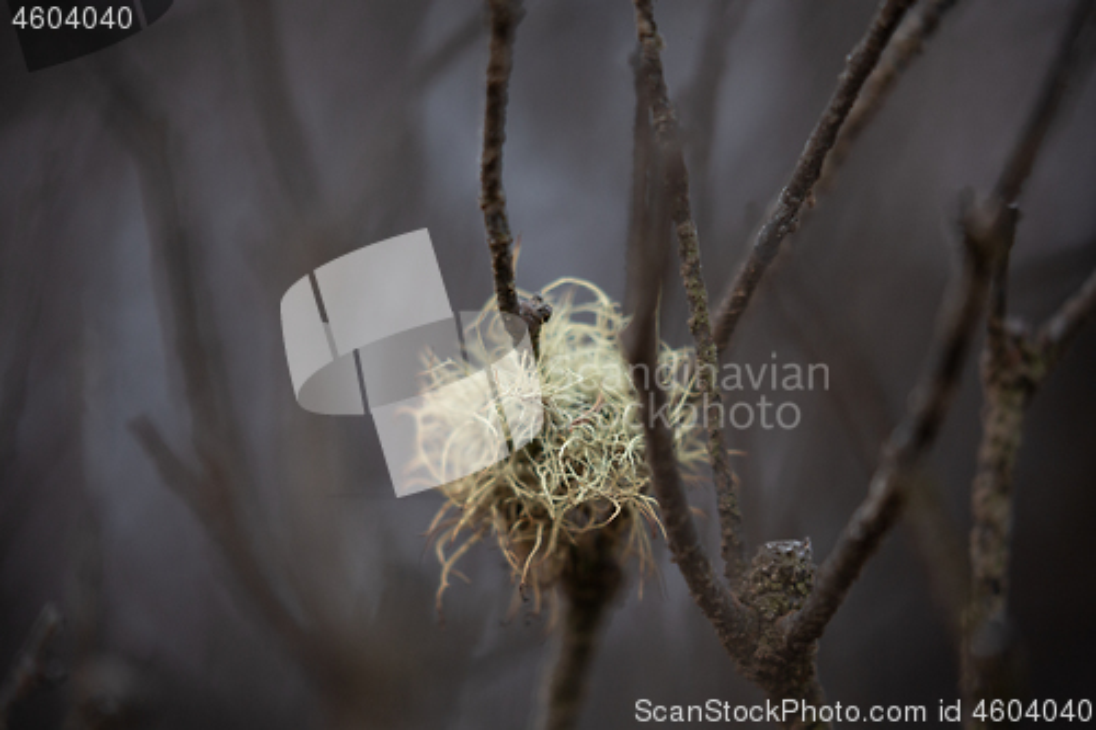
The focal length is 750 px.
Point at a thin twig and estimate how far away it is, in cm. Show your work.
Location: (649, 391)
Edges: (636, 75), (724, 645)
Size in the image = √((724 - 636)² + (645 - 75)²) = 577 px
Actual size ≈ 10.0 cm
Depth = focal length × actual size / size in the image = 750 × 10.0 / 577 = 13.0 cm
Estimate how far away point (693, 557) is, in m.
0.149
